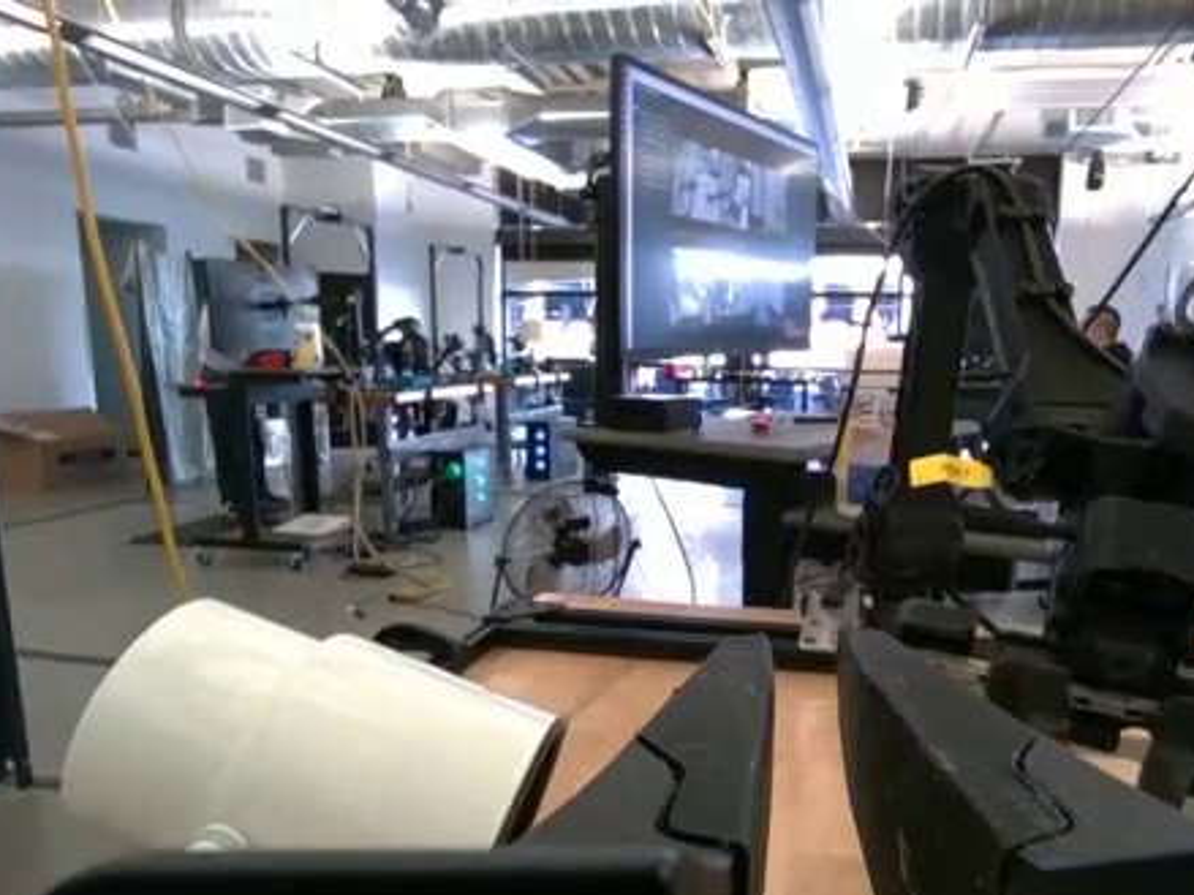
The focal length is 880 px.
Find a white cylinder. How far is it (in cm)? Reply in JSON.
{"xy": [300, 744], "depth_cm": 30.4}
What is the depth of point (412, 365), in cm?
464.3
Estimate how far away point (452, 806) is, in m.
0.301
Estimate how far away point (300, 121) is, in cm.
480.9
